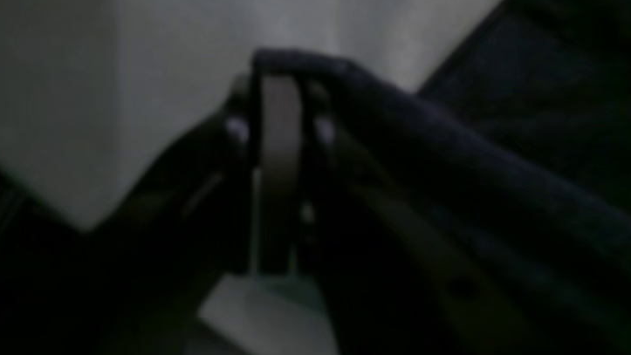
Prompt: Please determine how far apart point 128,34 and point 257,319 are. Measure in inches.
Response: 5.5 in

Prompt: Straight-line distance, point 30,90 to point 371,45, in inches?
Response: 6.2 in

Prompt: camera to point 492,2 distance pls
Measure in inches.
Response: 8.3 in

Prompt: What's the distance from my viewpoint to point 371,45, in inches?
Response: 8.3 in

